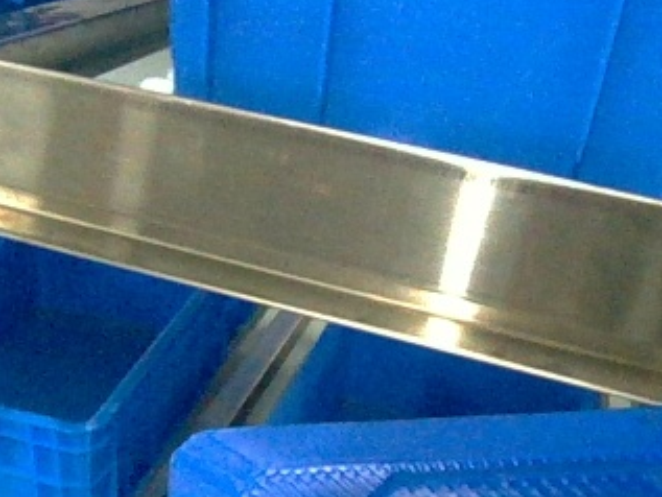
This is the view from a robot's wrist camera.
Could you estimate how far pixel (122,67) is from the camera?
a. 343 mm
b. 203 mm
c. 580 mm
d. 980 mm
c

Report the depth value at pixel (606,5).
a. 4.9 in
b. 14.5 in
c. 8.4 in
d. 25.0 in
b

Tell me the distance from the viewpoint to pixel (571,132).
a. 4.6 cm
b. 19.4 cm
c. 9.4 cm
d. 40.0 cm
d

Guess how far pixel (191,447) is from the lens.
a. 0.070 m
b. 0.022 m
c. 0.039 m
a

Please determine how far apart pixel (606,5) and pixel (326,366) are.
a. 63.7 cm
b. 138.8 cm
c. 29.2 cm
a

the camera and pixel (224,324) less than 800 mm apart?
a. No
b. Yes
a

